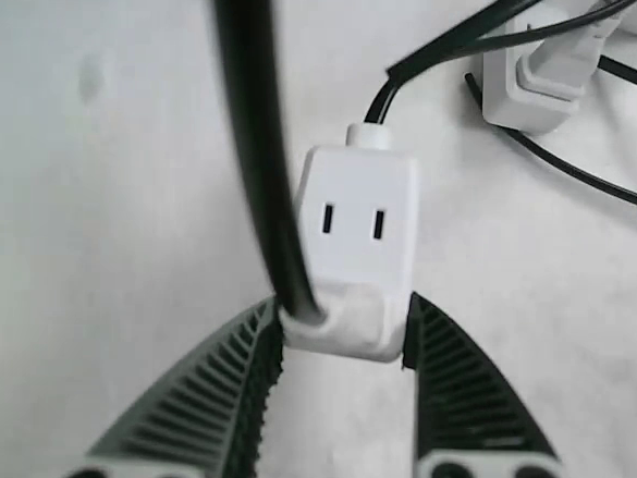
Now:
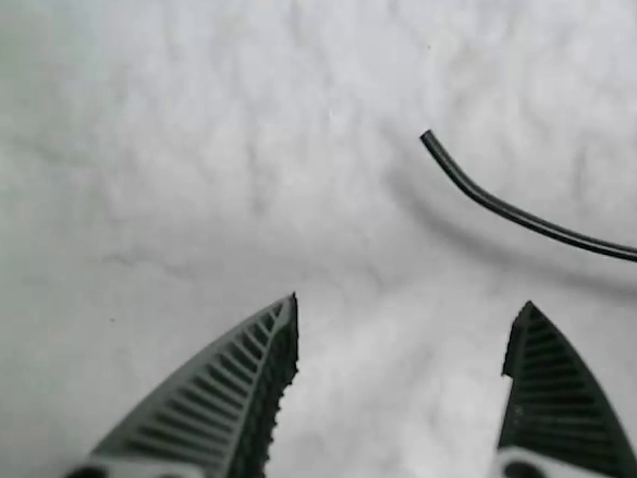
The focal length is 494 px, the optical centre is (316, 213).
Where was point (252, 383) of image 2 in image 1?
on the gripper
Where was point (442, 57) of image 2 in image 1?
out of view
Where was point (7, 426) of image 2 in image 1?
out of view
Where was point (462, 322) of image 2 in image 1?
out of view
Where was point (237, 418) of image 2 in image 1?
on the gripper
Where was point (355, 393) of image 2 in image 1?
out of view
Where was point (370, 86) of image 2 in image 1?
out of view
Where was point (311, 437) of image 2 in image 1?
out of view
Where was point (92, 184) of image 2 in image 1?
out of view
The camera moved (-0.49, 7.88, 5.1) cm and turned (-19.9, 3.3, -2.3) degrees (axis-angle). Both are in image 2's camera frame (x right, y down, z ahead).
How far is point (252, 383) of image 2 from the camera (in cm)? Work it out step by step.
Match in image 1: it moves with the camera, so can't triangulate
Depth by eye ≈ 9.7 cm
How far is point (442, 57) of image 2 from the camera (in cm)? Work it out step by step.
Match in image 1: out of view, so can't triangulate
Depth by eye ≈ 12.7 cm
